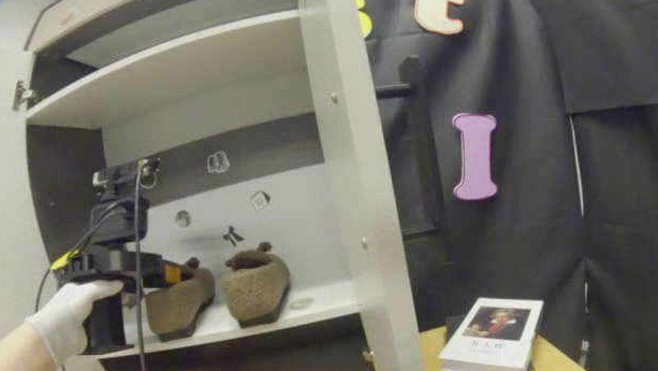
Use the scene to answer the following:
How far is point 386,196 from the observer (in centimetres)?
17.6

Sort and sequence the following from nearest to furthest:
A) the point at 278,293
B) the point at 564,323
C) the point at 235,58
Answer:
1. the point at 278,293
2. the point at 235,58
3. the point at 564,323

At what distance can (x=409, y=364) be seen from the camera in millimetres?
188

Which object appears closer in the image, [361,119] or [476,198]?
[361,119]

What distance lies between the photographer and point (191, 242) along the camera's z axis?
683 millimetres

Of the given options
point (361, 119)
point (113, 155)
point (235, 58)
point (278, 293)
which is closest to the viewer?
point (361, 119)

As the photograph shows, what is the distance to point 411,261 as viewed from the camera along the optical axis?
94.1cm

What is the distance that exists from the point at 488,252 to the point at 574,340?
57.3 cm

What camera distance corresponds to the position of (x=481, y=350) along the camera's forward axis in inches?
20.93

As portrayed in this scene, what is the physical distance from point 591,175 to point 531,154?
21.1 centimetres

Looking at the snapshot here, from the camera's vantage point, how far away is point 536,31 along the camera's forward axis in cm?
90.5

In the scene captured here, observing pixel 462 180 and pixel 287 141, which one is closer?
pixel 287 141

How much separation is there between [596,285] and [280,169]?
106.1 cm

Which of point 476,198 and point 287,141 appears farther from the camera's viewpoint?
point 476,198

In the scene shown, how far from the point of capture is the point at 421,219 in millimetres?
947

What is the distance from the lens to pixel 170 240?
678mm

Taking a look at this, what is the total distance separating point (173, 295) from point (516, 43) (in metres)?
1.199

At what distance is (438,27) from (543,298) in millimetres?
1068

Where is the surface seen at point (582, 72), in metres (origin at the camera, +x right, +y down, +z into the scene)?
(0.718, -0.450, 0.784)

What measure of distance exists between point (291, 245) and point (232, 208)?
15.4cm

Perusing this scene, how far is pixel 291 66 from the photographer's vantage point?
2.161 ft

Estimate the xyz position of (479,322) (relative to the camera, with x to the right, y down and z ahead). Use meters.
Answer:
(0.318, 0.323, 0.619)

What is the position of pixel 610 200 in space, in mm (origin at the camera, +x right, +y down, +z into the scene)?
(814, -1, 760)
